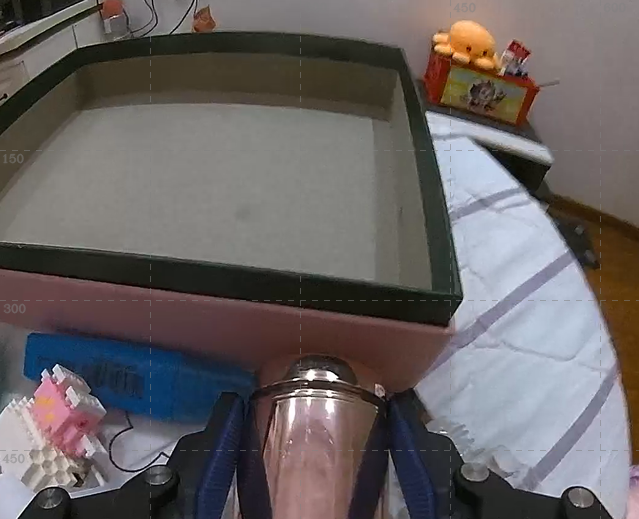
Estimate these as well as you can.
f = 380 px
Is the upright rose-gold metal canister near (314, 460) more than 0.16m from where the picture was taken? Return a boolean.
False
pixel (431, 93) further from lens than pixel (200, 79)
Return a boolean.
True
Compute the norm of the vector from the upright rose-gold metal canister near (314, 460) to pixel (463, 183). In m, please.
0.20
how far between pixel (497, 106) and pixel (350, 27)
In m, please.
0.53
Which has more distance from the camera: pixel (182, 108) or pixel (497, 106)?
pixel (497, 106)
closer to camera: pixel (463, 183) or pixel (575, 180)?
pixel (463, 183)
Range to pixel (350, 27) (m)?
1.08
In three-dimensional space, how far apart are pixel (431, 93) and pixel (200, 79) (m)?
0.96
